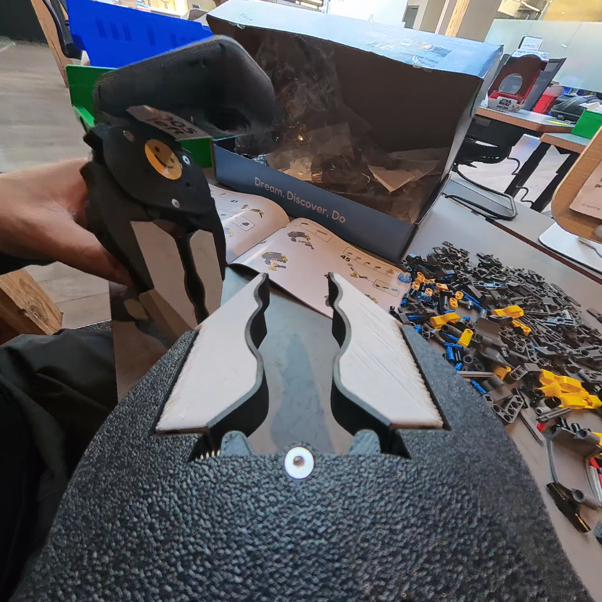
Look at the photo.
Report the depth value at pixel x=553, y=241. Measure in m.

about 0.427m

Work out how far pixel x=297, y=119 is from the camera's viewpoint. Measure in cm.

about 35.1cm

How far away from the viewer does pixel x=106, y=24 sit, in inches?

about 20.6in

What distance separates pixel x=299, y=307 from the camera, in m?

about 0.250m

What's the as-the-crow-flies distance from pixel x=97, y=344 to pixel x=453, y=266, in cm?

about 44.4cm

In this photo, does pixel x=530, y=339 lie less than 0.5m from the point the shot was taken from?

yes

